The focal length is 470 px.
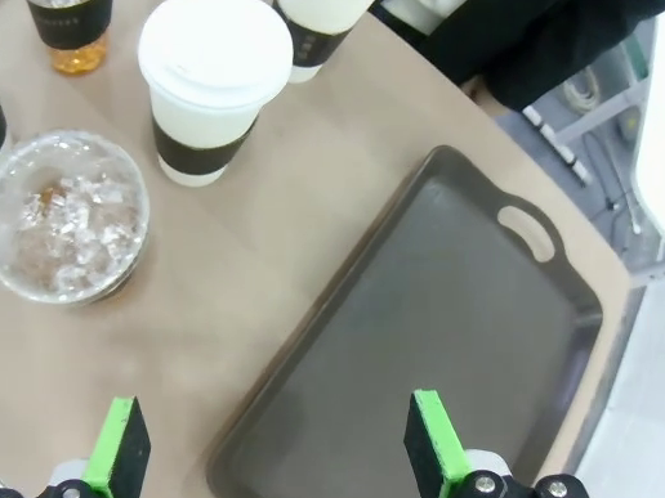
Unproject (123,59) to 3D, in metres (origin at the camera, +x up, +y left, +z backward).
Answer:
(0.179, 0.195, -0.383)

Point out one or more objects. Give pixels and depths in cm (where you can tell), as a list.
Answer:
- white cup (214, 62): 23.0 cm
- clear cup (65, 214)

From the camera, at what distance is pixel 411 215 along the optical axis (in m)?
0.444

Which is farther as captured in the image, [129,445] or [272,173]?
[272,173]

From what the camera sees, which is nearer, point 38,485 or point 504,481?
point 504,481

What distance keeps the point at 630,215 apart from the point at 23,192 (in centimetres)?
253.4

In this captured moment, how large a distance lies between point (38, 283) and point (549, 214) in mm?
521

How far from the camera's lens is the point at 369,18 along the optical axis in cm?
49.2

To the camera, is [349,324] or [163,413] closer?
[163,413]

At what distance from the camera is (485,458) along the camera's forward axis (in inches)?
3.93

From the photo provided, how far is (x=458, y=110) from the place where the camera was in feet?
1.651

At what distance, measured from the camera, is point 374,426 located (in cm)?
38.5

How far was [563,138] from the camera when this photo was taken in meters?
1.930

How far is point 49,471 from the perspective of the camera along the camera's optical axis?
0.946 feet

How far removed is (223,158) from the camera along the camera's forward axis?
1.094 ft

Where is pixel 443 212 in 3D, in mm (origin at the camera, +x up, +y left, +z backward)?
(36, -112, -458)

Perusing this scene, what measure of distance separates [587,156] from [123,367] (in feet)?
7.491

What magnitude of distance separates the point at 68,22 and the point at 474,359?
0.464m
